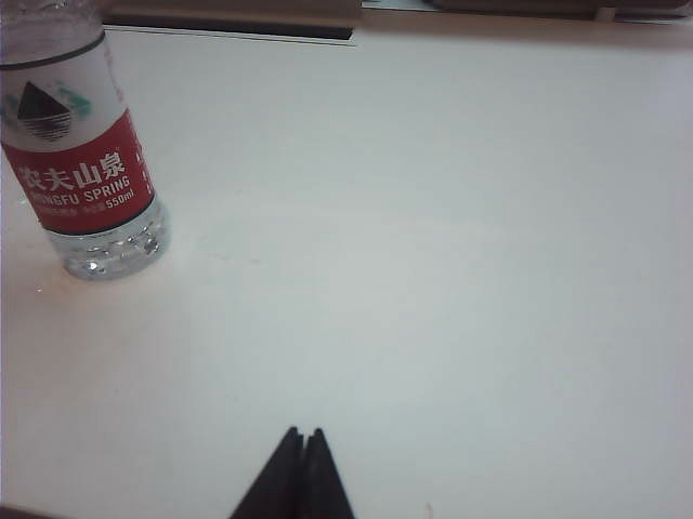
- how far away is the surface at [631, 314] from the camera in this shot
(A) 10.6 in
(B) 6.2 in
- (A) 10.6 in
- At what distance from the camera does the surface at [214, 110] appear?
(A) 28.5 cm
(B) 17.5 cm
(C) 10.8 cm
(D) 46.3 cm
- (D) 46.3 cm
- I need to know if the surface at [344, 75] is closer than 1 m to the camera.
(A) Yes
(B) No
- (A) Yes
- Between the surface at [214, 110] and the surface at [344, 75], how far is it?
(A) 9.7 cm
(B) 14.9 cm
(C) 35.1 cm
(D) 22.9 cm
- (B) 14.9 cm
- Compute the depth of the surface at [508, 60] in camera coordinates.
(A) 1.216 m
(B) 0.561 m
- (B) 0.561 m
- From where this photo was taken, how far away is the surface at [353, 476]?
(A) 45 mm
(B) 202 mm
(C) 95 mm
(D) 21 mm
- (B) 202 mm
